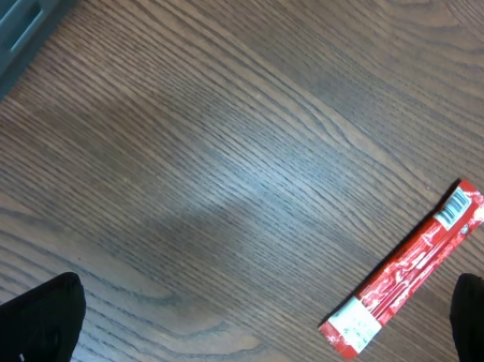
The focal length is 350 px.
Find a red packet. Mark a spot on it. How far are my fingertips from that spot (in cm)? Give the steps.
Where the fingertips would meet: at (259, 293), depth ≈ 9.5 cm
Red packet: at (353, 325), depth ≈ 23.7 cm
Ahead = object depth - fingertip depth = 23.7 - 9.5 = 14.2 cm
Right of the fingertips ≈ 6.3 cm
Down from the fingertips ≈ 7.2 cm
Distance = √(ahead² + right² + down²) = √(14.2² + 6.3² + 7.2²) = 17.1 cm
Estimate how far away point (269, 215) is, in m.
0.233
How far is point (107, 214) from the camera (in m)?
0.211
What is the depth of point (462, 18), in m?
0.273
